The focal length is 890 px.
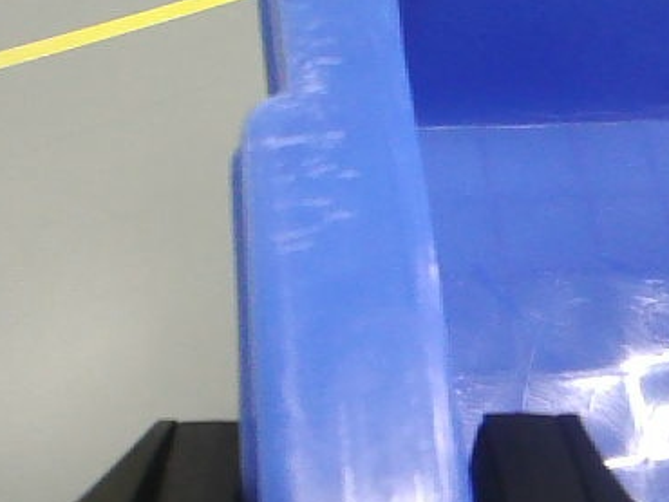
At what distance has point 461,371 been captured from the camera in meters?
0.287

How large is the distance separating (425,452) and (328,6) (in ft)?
0.167

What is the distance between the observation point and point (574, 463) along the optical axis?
0.314 feet

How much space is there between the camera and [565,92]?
0.307 metres

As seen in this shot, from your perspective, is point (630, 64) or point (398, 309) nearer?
point (398, 309)

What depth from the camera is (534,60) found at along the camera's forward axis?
0.285m

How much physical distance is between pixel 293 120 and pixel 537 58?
19.5 centimetres

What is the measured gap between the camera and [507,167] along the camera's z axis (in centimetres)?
32.0

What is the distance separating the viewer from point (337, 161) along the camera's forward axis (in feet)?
0.346

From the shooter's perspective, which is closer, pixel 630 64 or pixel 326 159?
pixel 326 159

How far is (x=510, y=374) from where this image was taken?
283mm

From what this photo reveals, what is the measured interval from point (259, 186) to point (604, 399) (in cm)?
19.9

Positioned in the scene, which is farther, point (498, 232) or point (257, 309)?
point (498, 232)

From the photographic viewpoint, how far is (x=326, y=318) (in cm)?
9.7

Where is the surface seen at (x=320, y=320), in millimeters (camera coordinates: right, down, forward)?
(-1, 8, 97)

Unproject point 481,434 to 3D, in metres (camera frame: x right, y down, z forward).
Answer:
(0.017, 0.021, 0.103)

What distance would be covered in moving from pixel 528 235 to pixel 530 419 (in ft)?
0.688

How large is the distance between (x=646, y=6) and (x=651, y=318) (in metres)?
0.101

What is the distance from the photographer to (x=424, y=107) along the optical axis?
11.51 inches

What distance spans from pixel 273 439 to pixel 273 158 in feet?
0.110

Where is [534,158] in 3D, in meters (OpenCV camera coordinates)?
(0.072, -0.034, 0.321)
